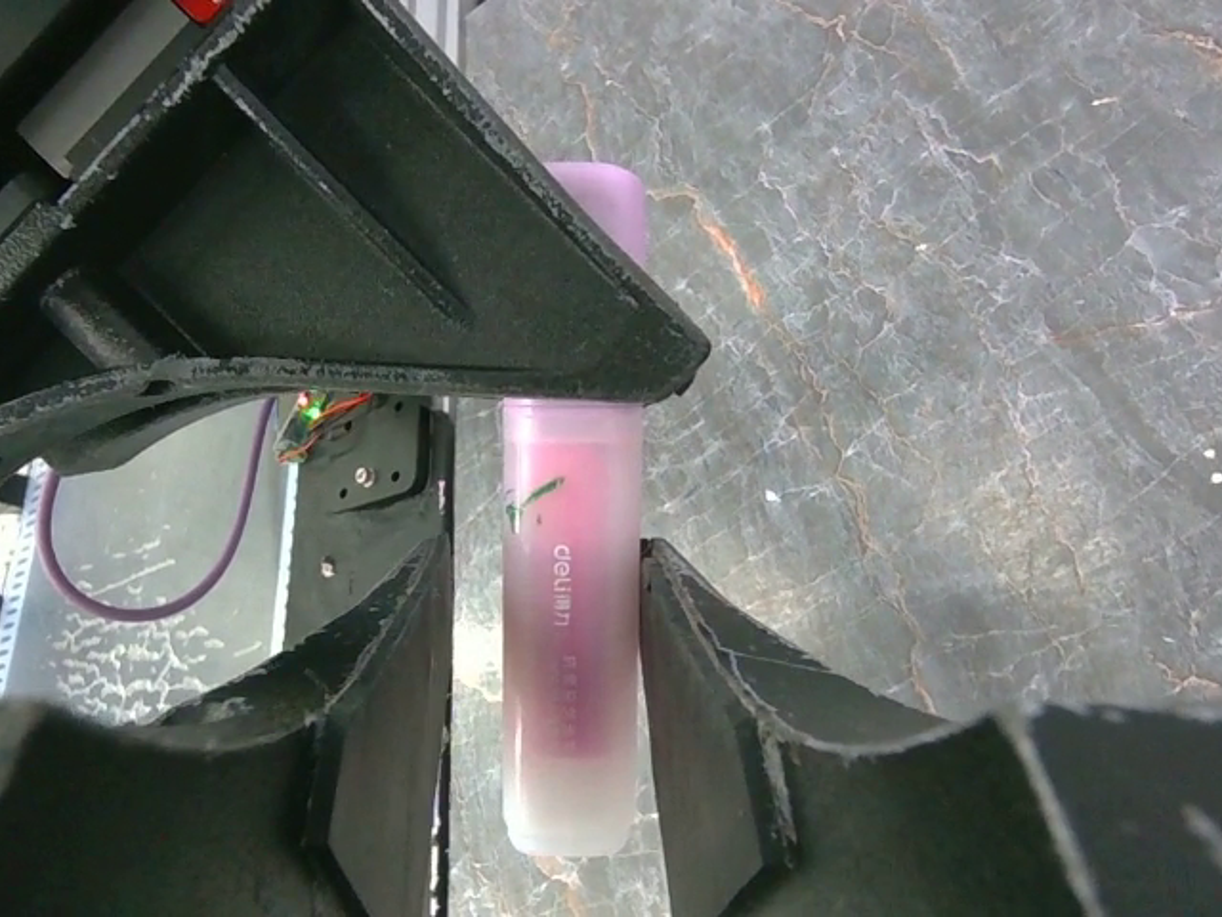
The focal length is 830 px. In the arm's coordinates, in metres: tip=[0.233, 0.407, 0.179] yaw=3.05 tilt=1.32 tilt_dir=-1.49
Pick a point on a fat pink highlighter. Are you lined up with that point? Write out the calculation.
Fat pink highlighter: at (571, 440)
Going straight down, the gripper lands at: (544, 554)
Gap right in the image: about 0.016 m
Gap up in the image: about 0.013 m
Image right, in the arm's axes = (cos(yaw), sin(yaw)) = (cos(3.05), sin(3.05)) = (-0.996, 0.091)
Image up, in the arm's axes = (-sin(yaw), cos(yaw)) = (-0.091, -0.996)
Move = gap right * image right + gap up * image up = 0.016 * (-0.996, 0.091) + 0.013 * (-0.091, -0.996) = (-0.017, -0.011) m
Target = tip + move = (0.233, 0.407) + (-0.017, -0.011) = (0.216, 0.396) m
Length of the move = sqrt((-0.017)^2 + (-0.011)^2) = 0.02025 m
Lined up (within 0.02 m)? 0.02025 >= 0.02, so no
